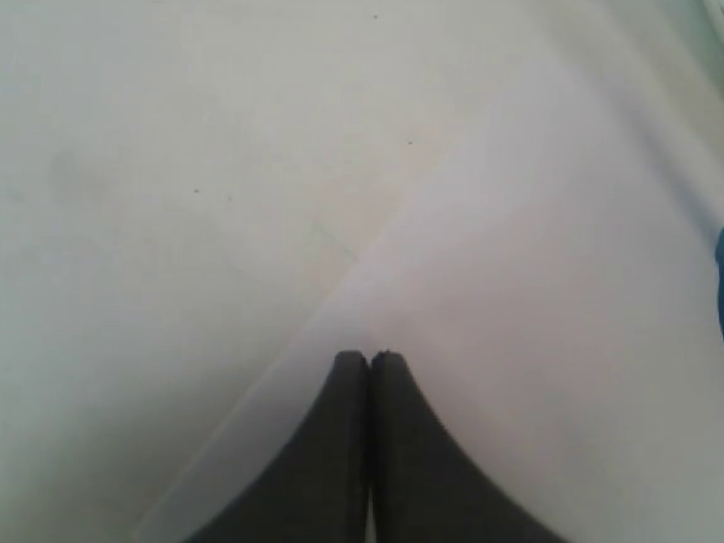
Tell me the distance between the camera and the paper near (565, 339). (Unit: centimeters)
=> 14.8
Estimate the camera's range to the spot at (159, 218). (Unit: centimeters)
=> 12.3
What's the camera's distance to the spot at (481, 421), in centimeters?
=> 13.0
Of the spot at (619, 529) and the spot at (29, 301), which sits deeper in the scene?
=> spot at (619, 529)
